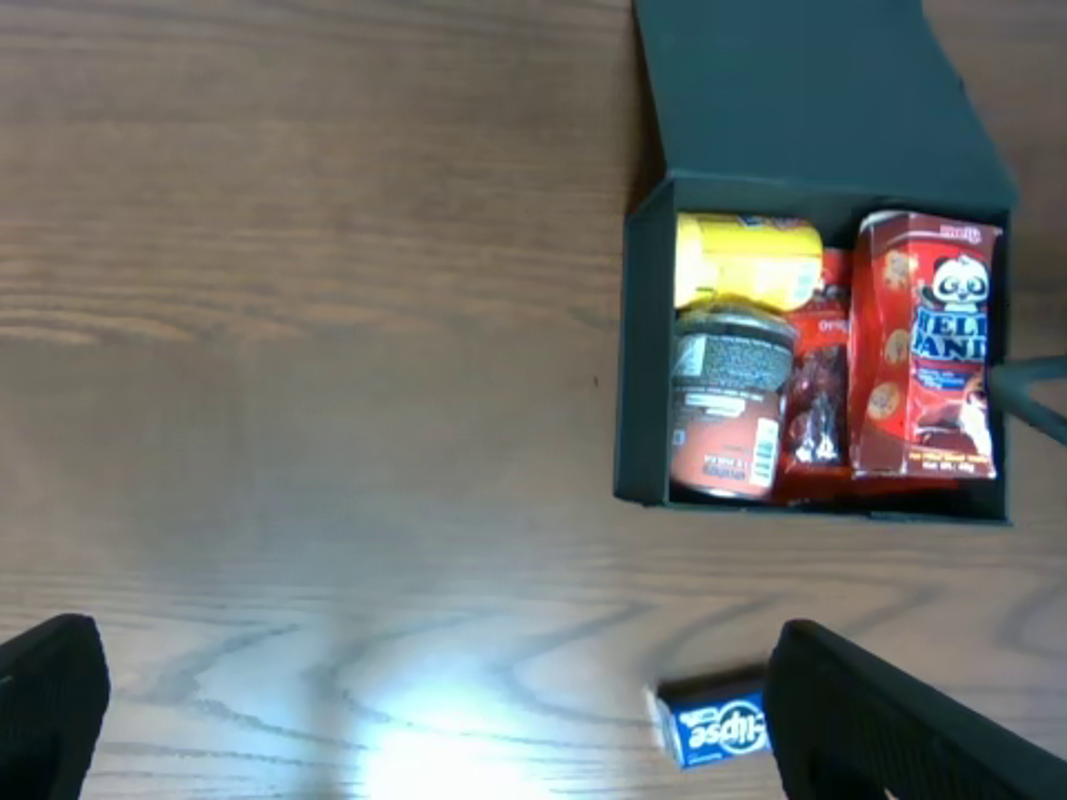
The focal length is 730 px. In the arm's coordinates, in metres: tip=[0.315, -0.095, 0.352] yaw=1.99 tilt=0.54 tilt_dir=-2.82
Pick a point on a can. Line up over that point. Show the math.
Can: pixel (739, 336)
Where the gripper would land: (393, 498)
Offset right in the image ≈ 0.190 m
Offset up in the image ≈ 0.095 m
Image right, in the arm's axes = (cos(yaw), sin(yaw)) = (cos(1.99), sin(1.99)) = (-0.407, 0.913)
Image up, in the arm's axes = (-sin(yaw), cos(yaw)) = (-0.913, -0.407)
Move = offset right * image right + offset up * image up = 0.190 * (-0.407, 0.913) + 0.095 * (-0.913, -0.407) = (-0.164, 0.135) m
Target = tip + move = (0.315, -0.095) + (-0.164, 0.135) = (0.151, 0.040) m
Distance to move = sqrt((-0.164)^2 + 0.135^2) = 0.212 m
Lined up before moving (within 0.02 m)? 0.212 >= 0.02, so no
